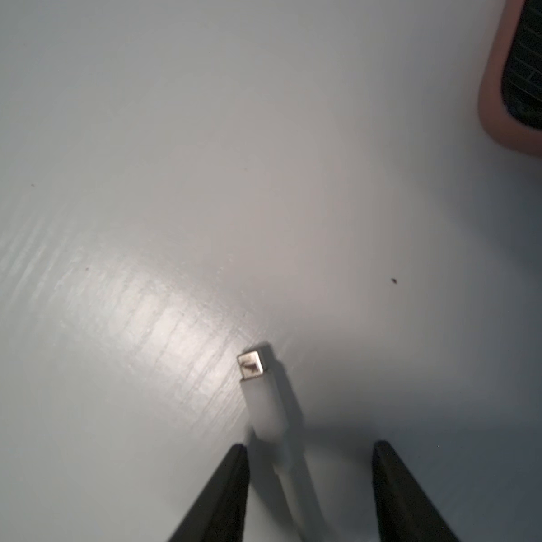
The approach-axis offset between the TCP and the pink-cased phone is 3 cm.
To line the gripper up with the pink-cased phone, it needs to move 6 cm to the right.
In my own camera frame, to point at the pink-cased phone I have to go up.
